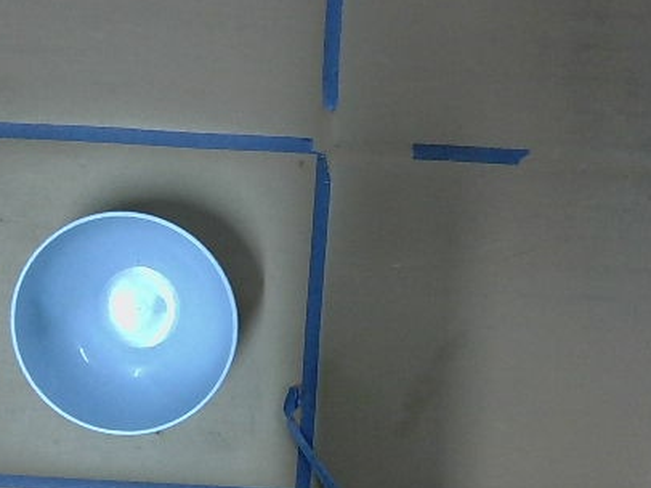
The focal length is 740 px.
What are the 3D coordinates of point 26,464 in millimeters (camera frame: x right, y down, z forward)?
(-205, 152, 492)

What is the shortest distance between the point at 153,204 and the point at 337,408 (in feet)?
0.603

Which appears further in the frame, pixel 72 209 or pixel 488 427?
pixel 488 427

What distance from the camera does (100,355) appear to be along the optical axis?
475 mm

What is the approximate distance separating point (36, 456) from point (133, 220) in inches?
7.37

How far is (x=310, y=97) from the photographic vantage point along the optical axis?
0.473 m

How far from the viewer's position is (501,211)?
1.609 ft

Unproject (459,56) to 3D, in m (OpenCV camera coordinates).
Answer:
(0.083, -0.117, 0.477)

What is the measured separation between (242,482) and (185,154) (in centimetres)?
22.6

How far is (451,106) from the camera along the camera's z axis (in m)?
0.480

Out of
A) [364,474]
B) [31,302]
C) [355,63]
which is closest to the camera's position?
[31,302]

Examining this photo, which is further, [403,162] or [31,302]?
[403,162]

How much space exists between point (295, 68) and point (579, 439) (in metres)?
0.312

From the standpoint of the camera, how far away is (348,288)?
1.612ft

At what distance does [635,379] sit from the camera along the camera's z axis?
0.512 meters

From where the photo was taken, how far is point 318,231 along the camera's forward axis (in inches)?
19.11

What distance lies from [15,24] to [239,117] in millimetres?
152

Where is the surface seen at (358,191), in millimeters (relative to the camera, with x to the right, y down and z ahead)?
(21, -34, 483)

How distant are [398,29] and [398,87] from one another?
35 millimetres

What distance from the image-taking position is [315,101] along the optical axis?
1.555 feet

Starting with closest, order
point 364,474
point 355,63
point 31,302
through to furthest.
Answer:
1. point 31,302
2. point 355,63
3. point 364,474

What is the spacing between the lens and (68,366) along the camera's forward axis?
17.98 inches

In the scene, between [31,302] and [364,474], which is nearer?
[31,302]
